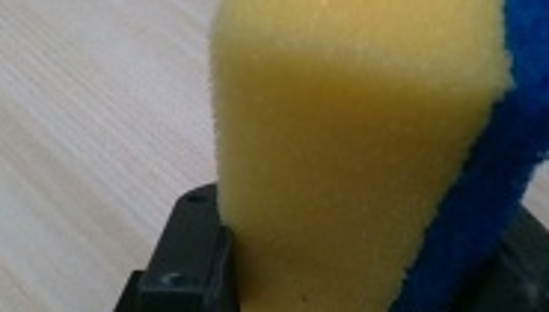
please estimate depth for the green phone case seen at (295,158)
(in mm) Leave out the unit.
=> green phone case not found
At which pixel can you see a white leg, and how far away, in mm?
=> can't see any white leg
Length of the straight line joining pixel (265,84) and the sponge seen at (393,96)? (in mm) Leave out the unit.
=> 12
